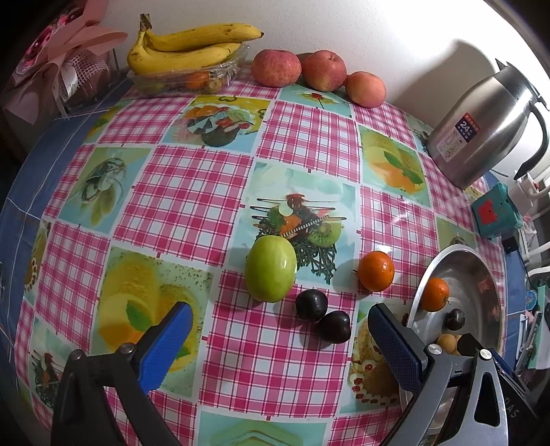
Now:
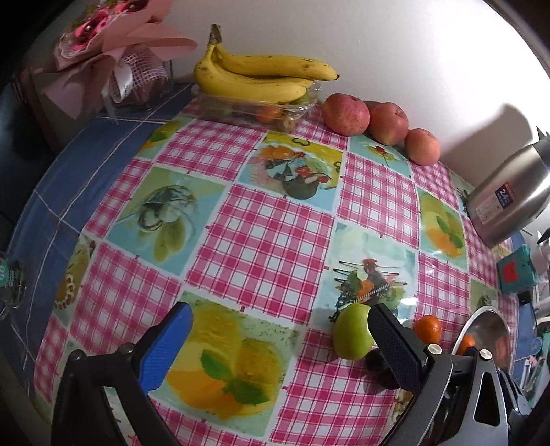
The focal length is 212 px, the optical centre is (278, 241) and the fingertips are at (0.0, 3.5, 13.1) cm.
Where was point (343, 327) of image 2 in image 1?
[251, 262]
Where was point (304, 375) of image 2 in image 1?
[223, 324]
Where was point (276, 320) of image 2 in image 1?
[190, 263]
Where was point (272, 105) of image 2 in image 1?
[197, 71]
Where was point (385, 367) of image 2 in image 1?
[320, 313]
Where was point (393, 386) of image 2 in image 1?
[342, 340]
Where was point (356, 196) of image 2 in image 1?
[280, 136]
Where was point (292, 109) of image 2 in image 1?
[211, 69]
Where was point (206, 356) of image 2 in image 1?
[130, 308]
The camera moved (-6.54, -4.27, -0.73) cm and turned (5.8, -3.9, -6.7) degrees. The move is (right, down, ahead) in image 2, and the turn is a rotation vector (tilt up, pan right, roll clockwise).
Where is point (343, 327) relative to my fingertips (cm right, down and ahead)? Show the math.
Match in image 1: (251, 262)
Lens distortion: too large to triangulate
Depth ≈ 15.8 cm
Right of the camera ≈ 5.3 cm
Down from the camera ≈ 7.1 cm
From the fingertips = (right, down, depth) - fingertips = (5.3, 7.1, 15.8) - (0.0, 3.5, 13.1) = (5.3, 3.6, 2.7) cm
Between the fingers? no
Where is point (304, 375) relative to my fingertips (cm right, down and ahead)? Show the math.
Match in image 1: (223, 324)
Lens distortion: too large to triangulate
Depth ≈ 16.2 cm
Right of the camera ≈ 2.3 cm
Down from the camera ≈ 12.1 cm
From the fingertips = (right, down, depth) - fingertips = (2.3, 12.1, 16.2) - (0.0, 3.5, 13.1) = (2.3, 8.6, 3.1) cm
Between the fingers? no
